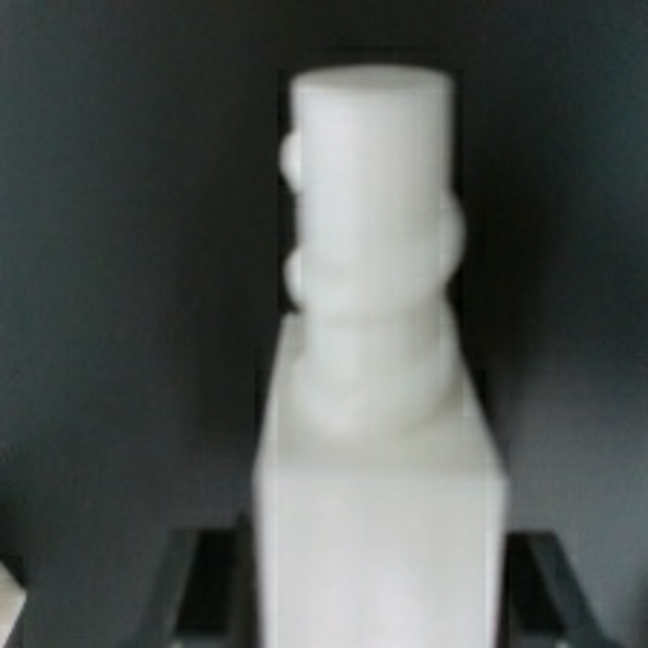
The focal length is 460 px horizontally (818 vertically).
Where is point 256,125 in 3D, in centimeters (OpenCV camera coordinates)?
(-1.3, -1.9, 8.1)

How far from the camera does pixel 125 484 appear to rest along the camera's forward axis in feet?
0.32

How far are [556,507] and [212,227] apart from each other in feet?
0.25

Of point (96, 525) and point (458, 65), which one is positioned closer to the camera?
point (458, 65)

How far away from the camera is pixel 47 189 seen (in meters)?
0.09

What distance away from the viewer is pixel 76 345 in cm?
9.0

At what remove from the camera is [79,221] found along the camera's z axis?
0.09m

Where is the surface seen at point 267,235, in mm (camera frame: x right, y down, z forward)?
(-11, -9, 85)

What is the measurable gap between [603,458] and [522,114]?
4.3 cm

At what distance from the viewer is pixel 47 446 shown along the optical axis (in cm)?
9.5

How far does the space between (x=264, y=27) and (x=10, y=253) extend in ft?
0.18

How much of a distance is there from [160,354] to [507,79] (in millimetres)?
70

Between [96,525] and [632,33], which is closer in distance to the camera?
[632,33]

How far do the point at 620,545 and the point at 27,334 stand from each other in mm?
123

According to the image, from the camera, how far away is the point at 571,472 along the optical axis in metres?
0.09

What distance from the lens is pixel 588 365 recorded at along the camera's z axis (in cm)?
8.8

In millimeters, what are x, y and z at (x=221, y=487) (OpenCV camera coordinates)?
(-22, 20, 95)

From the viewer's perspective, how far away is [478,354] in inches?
3.47

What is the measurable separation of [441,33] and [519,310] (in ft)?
0.11

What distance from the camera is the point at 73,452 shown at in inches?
3.74
